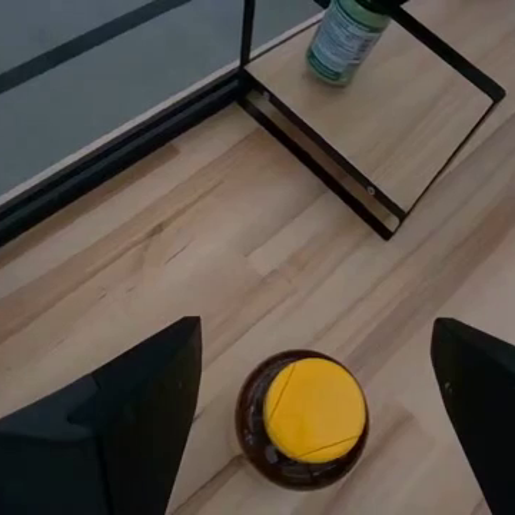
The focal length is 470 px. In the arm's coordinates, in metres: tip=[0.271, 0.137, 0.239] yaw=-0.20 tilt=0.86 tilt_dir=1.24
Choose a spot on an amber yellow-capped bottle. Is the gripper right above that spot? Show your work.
Amber yellow-capped bottle: at (302, 419)
Where the gripper would land: (268, 424)
Error right in the picture ~ 0.016 m
Error up in the picture ~ 0.002 m
Picture right, in the arm's axes = (cos(yaw), sin(yaw)) = (cos(-0.20), sin(-0.20)) = (0.980, -0.199)
Picture up, in the arm's axes = (-sin(yaw), cos(yaw)) = (0.199, 0.980)
Move = error right * picture right + error up * picture up = 0.016 * (0.980, -0.199) + 0.002 * (0.199, 0.980) = (0.016, -0.001) m
Goal = tip + move = (0.271, 0.137) + (0.016, -0.001) = (0.287, 0.136) m
Length of the move = sqrt(0.016**2 + (-0.001)**2) = 0.016 m
Lined up (within 0.02 m)? 0.016 < 0.02, so yes
